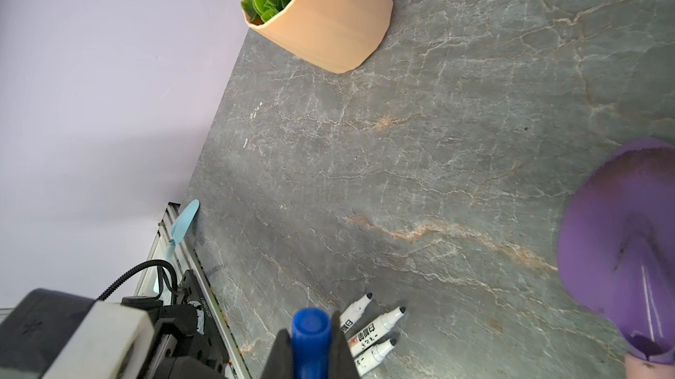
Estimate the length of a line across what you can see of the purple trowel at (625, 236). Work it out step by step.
Real size ≈ 10.4 cm
Edges: (625, 144), (625, 338)
Size in pixels = 338 - 144 = 194 px
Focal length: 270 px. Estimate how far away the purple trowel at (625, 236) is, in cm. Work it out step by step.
Depth = focal length * real size / size in pixels = 270 * 10.4 / 194 = 14.5 cm
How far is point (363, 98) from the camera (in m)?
0.316
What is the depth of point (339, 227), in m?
0.304
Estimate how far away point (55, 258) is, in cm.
59.5
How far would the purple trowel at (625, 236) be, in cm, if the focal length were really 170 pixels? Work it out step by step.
Depth = focal length * real size / size in pixels = 170 * 10.4 / 194 = 9.1 cm
